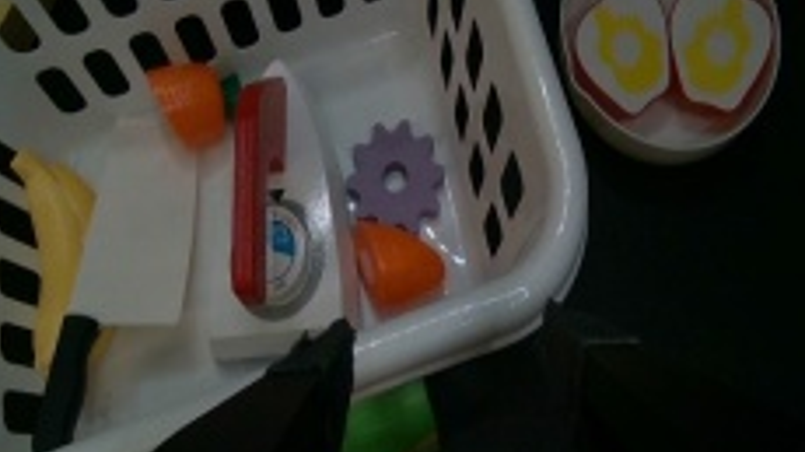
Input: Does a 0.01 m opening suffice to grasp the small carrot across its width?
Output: No.
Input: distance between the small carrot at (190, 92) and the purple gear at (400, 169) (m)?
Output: 0.117
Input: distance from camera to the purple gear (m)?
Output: 0.307
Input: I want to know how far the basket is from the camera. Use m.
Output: 0.223
